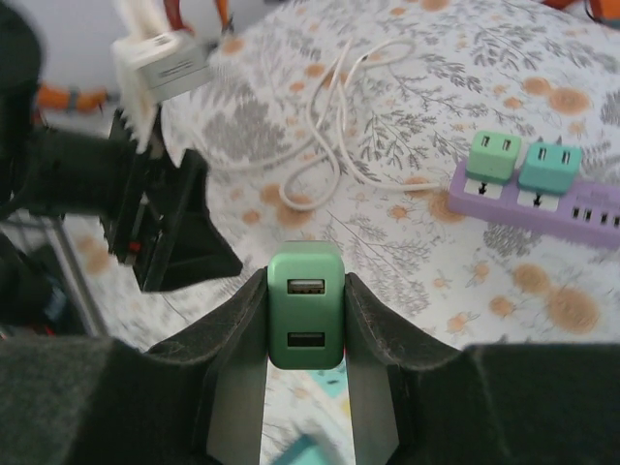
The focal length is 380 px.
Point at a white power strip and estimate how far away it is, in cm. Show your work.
Position in the image: (160, 62)
Opposite edges: (117, 78), (206, 64)
Apparent size = √((206 - 117)² + (78 - 64)²) = 90 px
Actual size ≈ 5.4 cm
Depth = focal length × actual size / apparent size = 380 × 5.4 / 90 = 22.8 cm
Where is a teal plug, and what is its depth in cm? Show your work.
Position in the image: (494, 152)
Opposite edges: (488, 182), (498, 132)
Apparent size = √((498 - 488)² + (182 - 132)²) = 51 px
Actual size ≈ 4.8 cm
Depth = focal length × actual size / apparent size = 380 × 4.8 / 51 = 35.8 cm
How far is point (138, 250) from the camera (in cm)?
26.2
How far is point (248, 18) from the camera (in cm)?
72.2
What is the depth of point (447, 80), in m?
0.496
